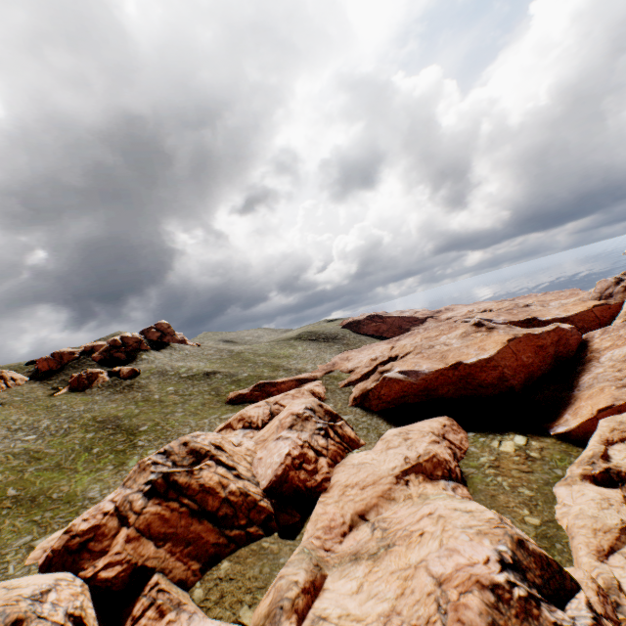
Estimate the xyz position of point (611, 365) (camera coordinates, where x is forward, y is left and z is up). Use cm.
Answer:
(4544, -4338, -760)

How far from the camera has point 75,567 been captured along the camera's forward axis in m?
22.7

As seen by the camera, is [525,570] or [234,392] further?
[234,392]

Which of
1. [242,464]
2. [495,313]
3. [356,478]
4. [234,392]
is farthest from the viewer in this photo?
[495,313]

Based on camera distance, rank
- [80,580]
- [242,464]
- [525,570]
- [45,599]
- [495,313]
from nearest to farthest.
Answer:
1. [525,570]
2. [45,599]
3. [80,580]
4. [242,464]
5. [495,313]

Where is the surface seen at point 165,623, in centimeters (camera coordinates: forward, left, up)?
(1983, 933, -1967)

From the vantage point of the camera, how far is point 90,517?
25000 mm

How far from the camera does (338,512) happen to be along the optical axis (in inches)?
1093

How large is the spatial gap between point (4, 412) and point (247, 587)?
175ft

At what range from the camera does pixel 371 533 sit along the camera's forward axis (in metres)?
24.8

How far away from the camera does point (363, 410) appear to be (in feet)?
163

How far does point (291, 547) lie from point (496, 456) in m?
24.9

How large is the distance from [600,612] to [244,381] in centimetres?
5511

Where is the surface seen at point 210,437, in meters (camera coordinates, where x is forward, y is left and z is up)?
(34.94, 11.41, -13.92)

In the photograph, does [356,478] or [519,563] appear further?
[356,478]

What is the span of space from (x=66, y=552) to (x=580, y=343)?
7463 centimetres

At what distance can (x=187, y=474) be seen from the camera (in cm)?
2855

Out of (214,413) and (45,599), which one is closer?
(45,599)

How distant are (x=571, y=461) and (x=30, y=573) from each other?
2014 inches

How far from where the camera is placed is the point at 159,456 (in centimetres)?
3073

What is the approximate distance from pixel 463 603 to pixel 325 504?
14.7 m

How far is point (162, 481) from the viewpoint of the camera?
90.1ft

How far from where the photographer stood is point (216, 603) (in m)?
22.0
